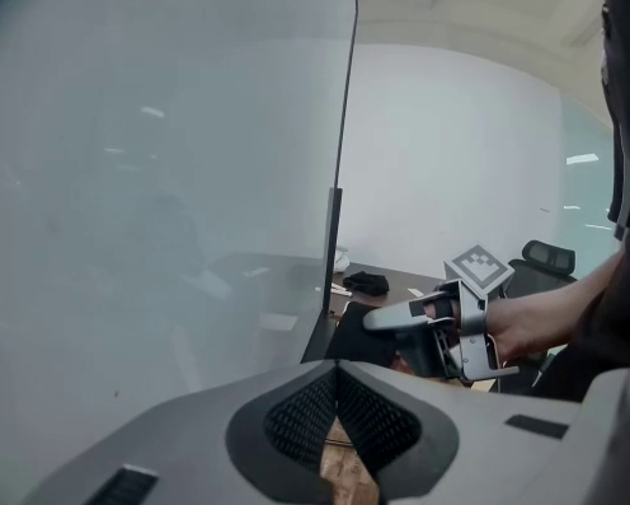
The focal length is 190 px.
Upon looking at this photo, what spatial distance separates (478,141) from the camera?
3.163ft

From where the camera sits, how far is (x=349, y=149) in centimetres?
129.1

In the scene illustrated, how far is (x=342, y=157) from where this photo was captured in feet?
4.335

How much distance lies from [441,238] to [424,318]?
49.18 inches

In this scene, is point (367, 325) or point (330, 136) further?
point (330, 136)

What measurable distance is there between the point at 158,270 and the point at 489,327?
281 mm

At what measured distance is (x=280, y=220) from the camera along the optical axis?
182 millimetres

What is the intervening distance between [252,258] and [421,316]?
0.609ft

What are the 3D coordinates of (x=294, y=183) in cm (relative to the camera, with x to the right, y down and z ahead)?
(-2.3, -7.5, 20.4)

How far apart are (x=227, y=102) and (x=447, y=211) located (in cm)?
142.4

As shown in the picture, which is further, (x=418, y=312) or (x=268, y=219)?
(x=418, y=312)

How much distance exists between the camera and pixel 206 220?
0.307ft

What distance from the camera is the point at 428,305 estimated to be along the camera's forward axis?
0.638 feet

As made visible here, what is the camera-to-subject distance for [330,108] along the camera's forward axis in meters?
0.306

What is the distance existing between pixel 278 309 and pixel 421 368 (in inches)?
7.61

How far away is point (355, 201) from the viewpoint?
1339mm

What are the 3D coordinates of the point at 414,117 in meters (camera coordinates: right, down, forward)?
(0.671, -0.959, 1.095)

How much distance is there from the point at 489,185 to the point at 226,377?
5.355 ft

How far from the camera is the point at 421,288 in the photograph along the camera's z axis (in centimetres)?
97.6

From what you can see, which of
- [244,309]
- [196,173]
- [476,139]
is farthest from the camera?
[476,139]

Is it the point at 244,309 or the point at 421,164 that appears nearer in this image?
the point at 244,309

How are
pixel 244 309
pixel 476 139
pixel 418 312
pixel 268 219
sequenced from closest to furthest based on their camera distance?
1. pixel 244 309
2. pixel 268 219
3. pixel 418 312
4. pixel 476 139

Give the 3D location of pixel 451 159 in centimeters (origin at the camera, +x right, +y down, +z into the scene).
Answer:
(91.1, -65.4, 106.1)
